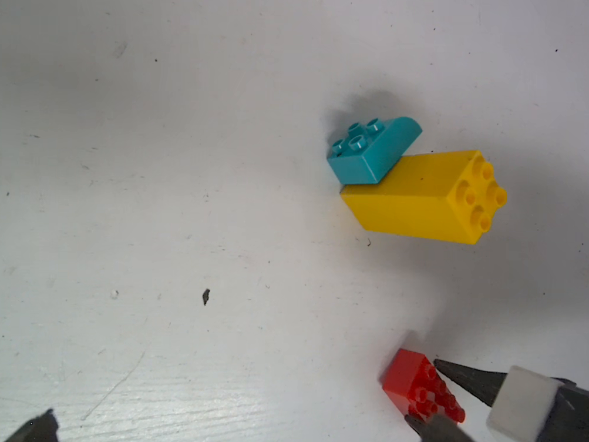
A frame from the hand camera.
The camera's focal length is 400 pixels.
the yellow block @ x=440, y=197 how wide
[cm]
4.3 cm
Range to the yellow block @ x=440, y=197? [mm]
189 mm
